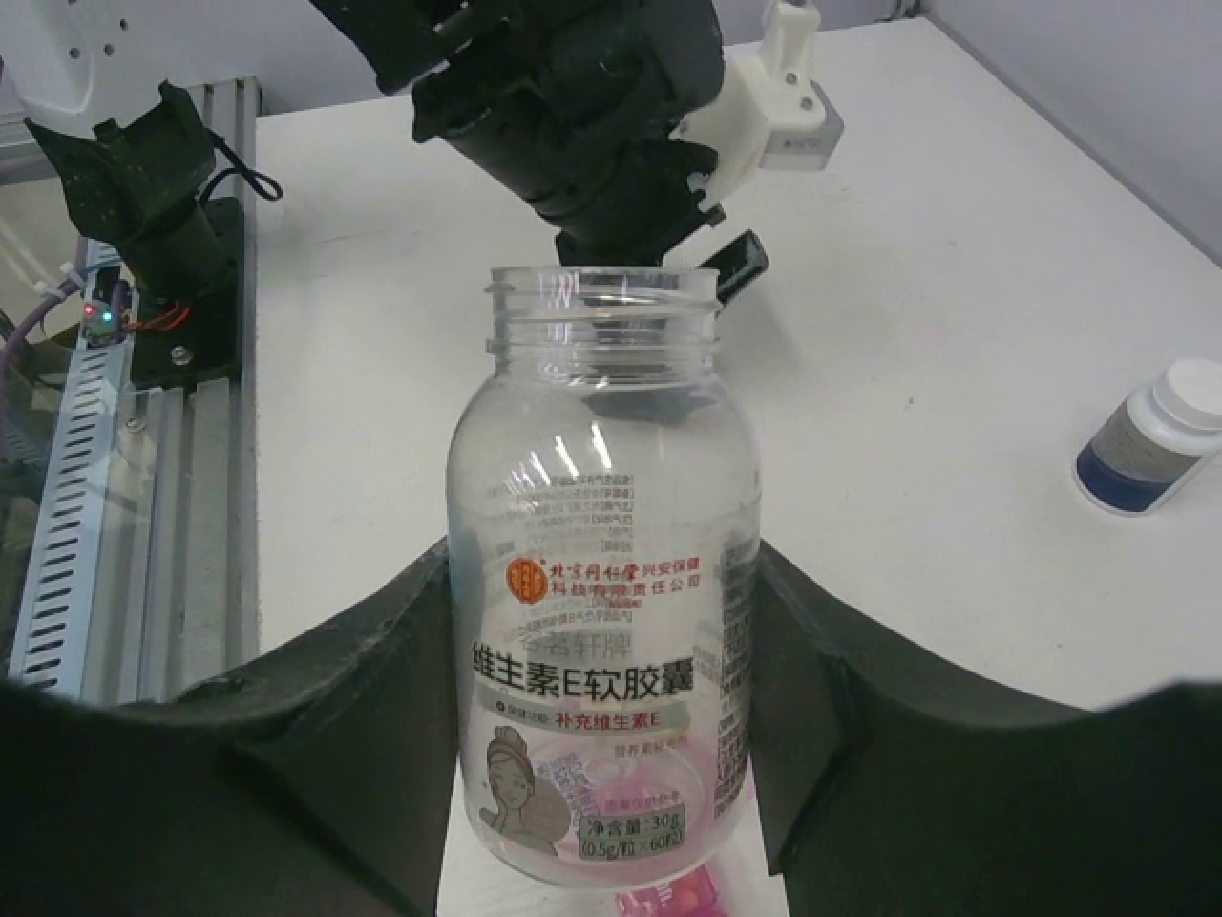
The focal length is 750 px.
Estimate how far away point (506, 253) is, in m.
0.57
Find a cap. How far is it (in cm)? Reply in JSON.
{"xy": [1190, 386], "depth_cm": 37.6}
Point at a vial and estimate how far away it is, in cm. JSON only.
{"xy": [604, 469], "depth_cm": 10.2}
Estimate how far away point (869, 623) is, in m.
0.10
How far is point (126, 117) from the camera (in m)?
0.42
